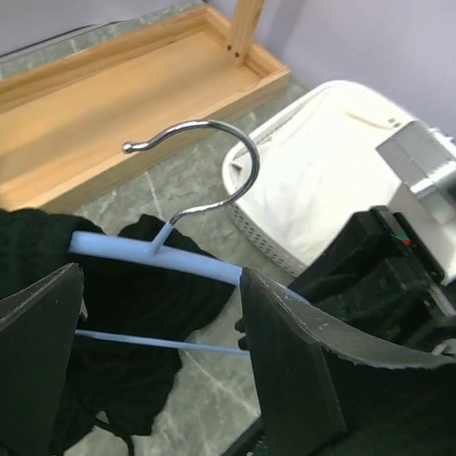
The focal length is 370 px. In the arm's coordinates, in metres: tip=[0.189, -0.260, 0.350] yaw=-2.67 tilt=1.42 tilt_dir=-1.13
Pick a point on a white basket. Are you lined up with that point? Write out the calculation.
White basket: pixel (252, 222)
Spot straight below the gripper: (129, 387)
Gap right in the picture ≈ 0.146 m
Gap up in the picture ≈ 0.201 m
Picture right, in the arm's axes = (cos(yaw), sin(yaw)) = (cos(-2.67), sin(-2.67)) = (-0.891, -0.454)
Picture up, in the arm's axes = (-sin(yaw), cos(yaw)) = (0.454, -0.891)
Move = gap right × picture right + gap up × picture up = 0.146 × (-0.891, -0.454) + 0.201 × (0.454, -0.891) = (-0.039, -0.245) m
New position = tip + move = (0.189, -0.260) + (-0.039, -0.245) = (0.150, -0.505) m
Length of the move = √((-0.039)² + (-0.245)²) = 0.248 m
Lined up (within 0.02 m)? 0.248 ≥ 0.02, so no
